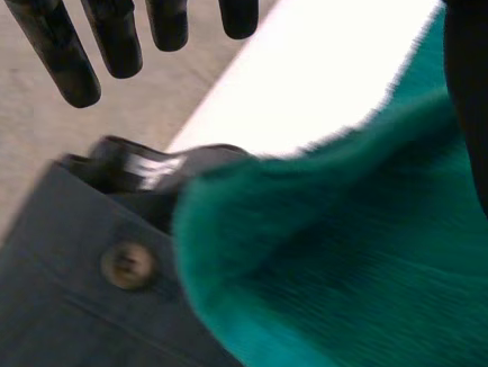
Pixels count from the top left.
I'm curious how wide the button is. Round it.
2 cm
